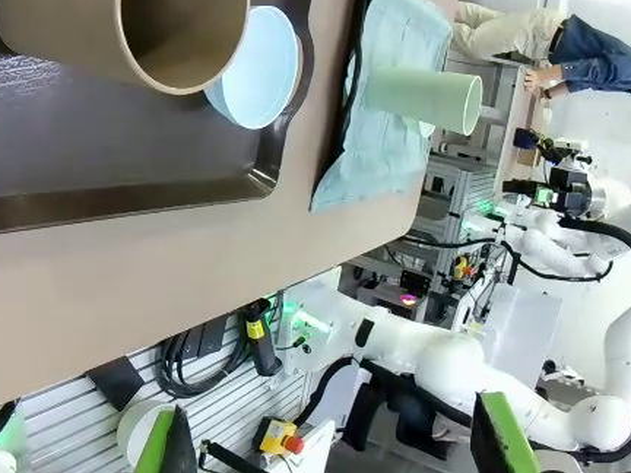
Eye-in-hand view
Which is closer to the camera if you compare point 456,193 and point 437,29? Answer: point 437,29
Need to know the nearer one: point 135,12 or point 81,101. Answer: point 135,12
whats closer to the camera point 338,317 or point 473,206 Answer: point 338,317
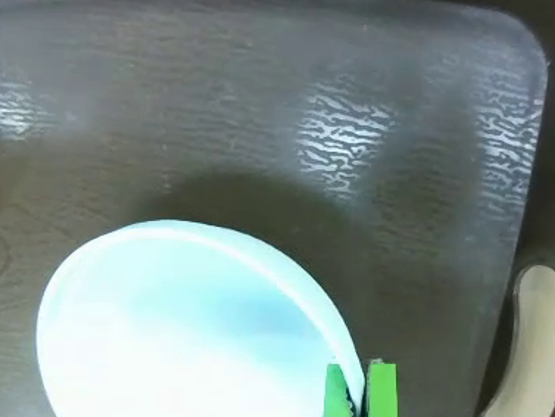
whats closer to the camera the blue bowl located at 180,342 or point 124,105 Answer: the blue bowl located at 180,342
